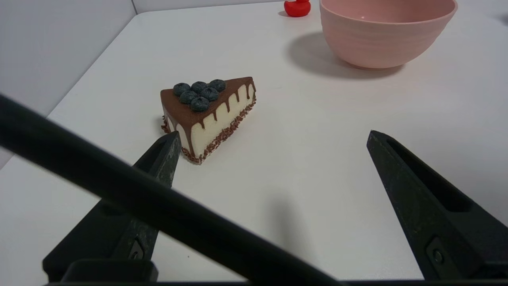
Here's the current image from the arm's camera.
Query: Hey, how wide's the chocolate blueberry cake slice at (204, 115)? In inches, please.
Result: 3.2 in
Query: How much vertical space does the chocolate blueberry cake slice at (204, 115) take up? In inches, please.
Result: 2.0 in
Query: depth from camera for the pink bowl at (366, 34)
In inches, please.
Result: 10.4 in
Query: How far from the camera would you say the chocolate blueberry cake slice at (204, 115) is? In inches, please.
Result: 8.5 in
